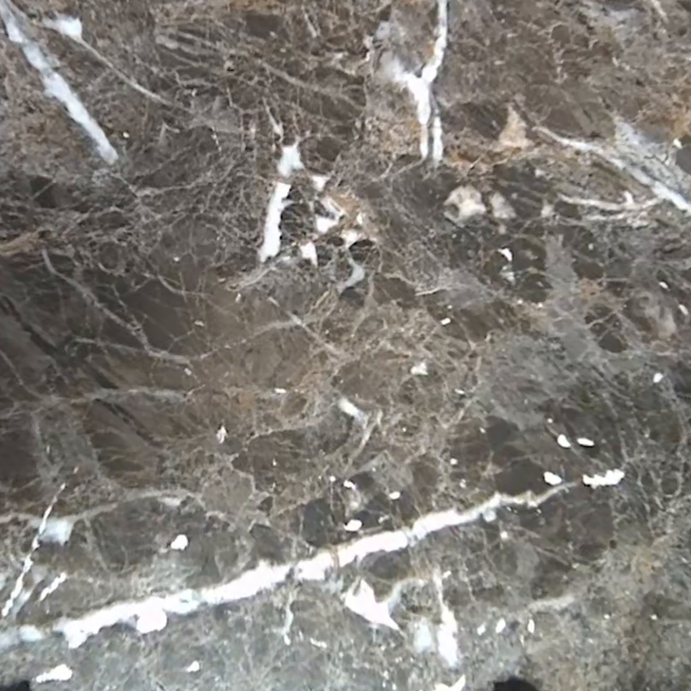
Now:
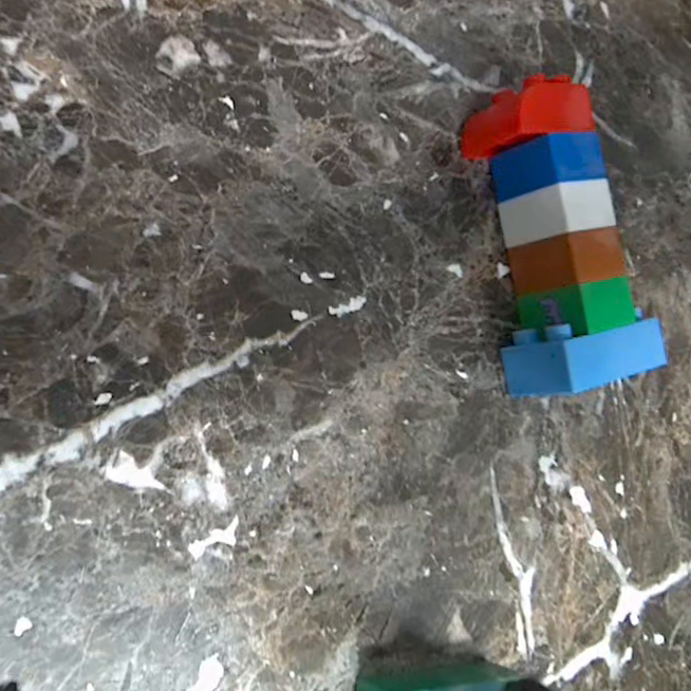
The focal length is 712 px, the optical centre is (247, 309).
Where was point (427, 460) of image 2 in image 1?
[673, 665]
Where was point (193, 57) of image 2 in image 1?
[479, 207]
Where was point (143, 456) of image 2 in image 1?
[381, 591]
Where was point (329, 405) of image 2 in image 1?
[572, 580]
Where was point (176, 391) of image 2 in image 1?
[422, 532]
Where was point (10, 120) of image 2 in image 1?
[309, 250]
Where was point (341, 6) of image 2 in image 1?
[631, 170]
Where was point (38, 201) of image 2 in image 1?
[322, 326]
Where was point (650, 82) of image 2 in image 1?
out of view
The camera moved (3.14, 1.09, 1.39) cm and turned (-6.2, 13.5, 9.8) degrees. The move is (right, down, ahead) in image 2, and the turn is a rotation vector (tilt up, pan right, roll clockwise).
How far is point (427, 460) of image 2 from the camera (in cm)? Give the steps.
Match in image 1: (673, 665)
Lens distortion: small, but non-square pixels can throw off triangulation
Depth by eye ~ 27.3 cm
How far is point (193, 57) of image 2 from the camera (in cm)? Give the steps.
Match in image 1: (479, 207)
Lens distortion: small, but non-square pixels can throw off triangulation
Depth by eye ~ 24.6 cm
